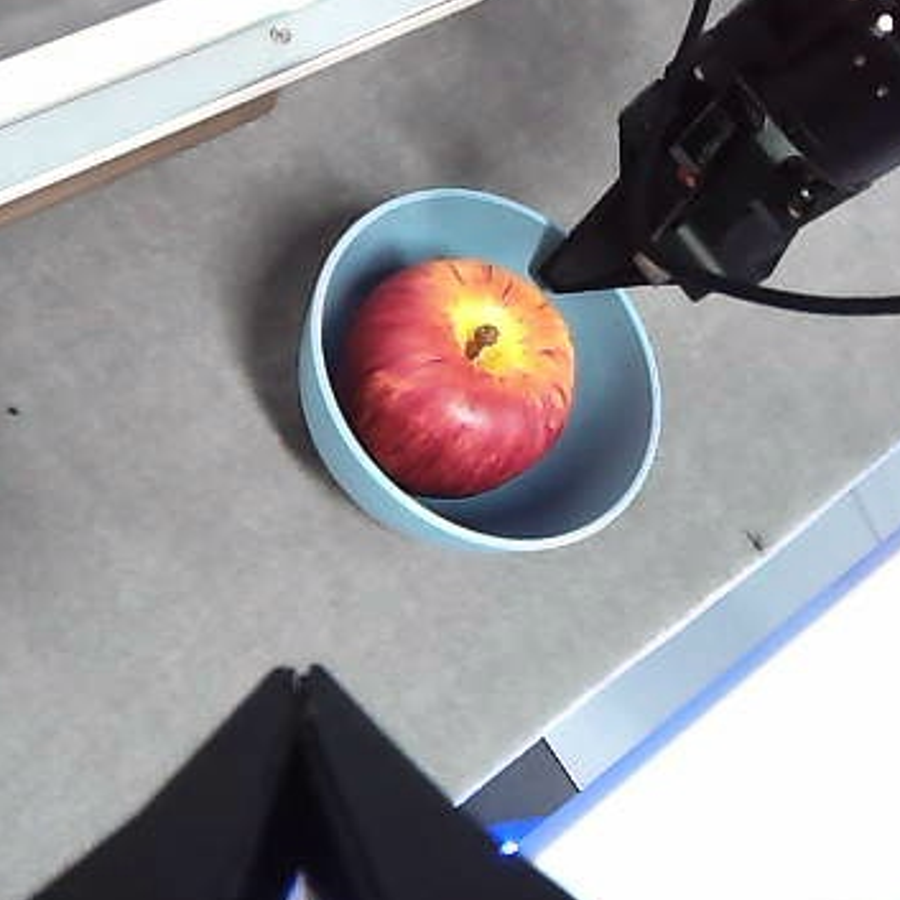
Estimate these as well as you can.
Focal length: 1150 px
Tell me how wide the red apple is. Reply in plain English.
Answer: The breadth of the red apple is about 3 inches.
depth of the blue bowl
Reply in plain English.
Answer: Measured from the camera, the blue bowl is 15 inches away.
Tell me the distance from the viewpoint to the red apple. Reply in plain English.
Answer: Measured from the camera, the red apple is 14 inches away.
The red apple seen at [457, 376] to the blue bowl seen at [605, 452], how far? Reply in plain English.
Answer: Going straight from the red apple seen at [457, 376] to the blue bowl seen at [605, 452] covers 3 inches.
